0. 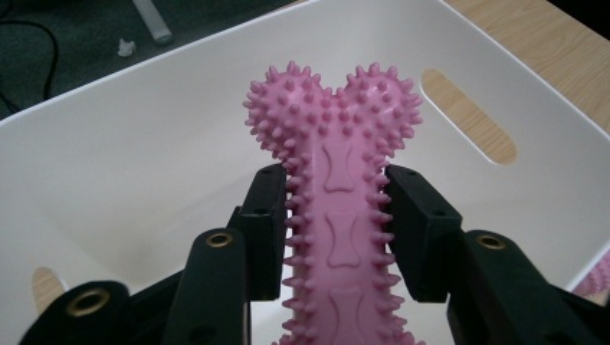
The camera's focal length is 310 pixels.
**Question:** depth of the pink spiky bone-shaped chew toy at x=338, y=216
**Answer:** around 85 mm

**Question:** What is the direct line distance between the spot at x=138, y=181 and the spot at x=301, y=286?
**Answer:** around 169 mm

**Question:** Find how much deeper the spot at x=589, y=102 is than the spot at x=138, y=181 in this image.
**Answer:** around 144 mm

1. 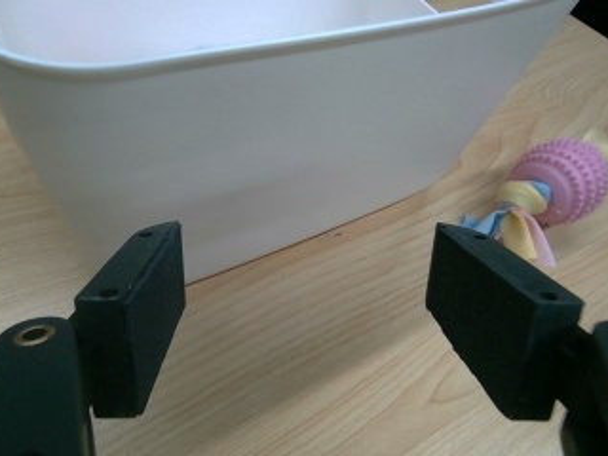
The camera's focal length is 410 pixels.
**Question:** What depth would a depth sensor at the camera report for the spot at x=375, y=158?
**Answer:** around 204 mm

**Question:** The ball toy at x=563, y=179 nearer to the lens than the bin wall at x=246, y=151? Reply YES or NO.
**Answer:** NO

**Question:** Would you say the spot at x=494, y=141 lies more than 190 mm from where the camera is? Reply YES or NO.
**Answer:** YES

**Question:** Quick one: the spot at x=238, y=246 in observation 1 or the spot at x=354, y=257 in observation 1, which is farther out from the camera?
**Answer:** the spot at x=354, y=257 in observation 1

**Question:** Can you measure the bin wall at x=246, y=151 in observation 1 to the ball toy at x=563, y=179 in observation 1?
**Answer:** around 220 mm

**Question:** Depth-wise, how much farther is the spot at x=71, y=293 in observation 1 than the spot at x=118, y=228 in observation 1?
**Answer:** around 56 mm

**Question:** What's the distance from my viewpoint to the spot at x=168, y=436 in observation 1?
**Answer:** around 183 mm

